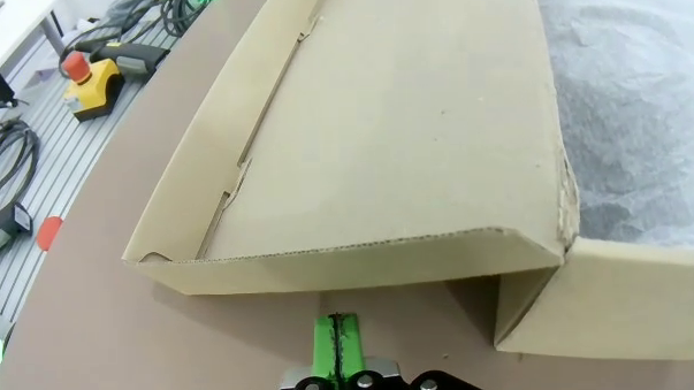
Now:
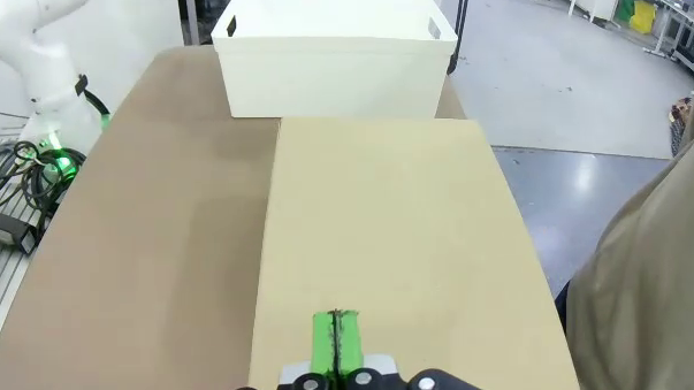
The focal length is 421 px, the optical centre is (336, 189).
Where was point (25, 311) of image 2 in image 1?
[150, 107]
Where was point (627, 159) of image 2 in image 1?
out of view
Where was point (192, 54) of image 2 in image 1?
out of view
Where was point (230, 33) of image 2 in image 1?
out of view
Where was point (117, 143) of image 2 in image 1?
out of view
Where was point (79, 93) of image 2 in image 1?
out of view
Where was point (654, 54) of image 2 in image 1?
out of view
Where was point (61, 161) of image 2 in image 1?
out of view
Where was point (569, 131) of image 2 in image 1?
out of view
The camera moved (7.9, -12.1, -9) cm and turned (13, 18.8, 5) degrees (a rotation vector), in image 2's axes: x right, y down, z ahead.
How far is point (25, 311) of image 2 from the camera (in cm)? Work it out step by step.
Same point in image 1: (150, 107)
Lens distortion: too large to triangulate
Depth by eye ~ 37.6 cm
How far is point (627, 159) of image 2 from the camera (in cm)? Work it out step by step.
Same point in image 1: out of view, so can't triangulate
Depth by eye ~ 221.3 cm
